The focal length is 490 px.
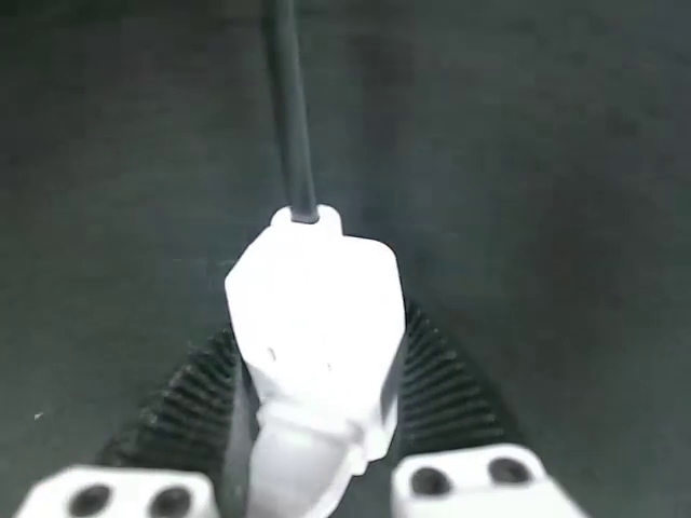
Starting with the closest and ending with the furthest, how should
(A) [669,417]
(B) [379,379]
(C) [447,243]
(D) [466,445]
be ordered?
(D) [466,445] → (B) [379,379] → (C) [447,243] → (A) [669,417]

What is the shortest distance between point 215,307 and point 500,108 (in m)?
0.086

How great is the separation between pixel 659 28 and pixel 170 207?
11.9 centimetres

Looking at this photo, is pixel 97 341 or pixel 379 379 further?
pixel 97 341

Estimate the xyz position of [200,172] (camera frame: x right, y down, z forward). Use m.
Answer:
(-0.033, -0.019, 0.115)

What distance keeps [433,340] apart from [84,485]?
0.072 meters

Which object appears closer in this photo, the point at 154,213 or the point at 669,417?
the point at 154,213

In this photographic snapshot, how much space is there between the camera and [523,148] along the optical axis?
0.118 m

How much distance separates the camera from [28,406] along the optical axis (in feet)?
0.449

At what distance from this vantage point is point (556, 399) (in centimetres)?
15.2

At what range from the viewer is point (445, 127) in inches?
4.50

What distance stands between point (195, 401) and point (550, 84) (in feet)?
0.334

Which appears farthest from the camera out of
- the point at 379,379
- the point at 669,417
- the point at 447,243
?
the point at 669,417

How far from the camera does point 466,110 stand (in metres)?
0.113

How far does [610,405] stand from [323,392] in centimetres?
10.2

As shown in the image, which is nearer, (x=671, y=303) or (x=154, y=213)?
(x=154, y=213)

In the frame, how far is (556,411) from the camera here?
0.154 m

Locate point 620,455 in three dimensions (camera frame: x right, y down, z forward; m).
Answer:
(0.094, 0.069, 0.165)

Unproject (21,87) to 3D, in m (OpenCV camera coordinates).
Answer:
(-0.068, -0.035, 0.105)

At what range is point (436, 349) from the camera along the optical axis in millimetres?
108

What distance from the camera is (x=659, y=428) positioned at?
0.529 ft

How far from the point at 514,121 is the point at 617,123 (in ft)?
0.082

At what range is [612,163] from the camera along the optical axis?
121 millimetres
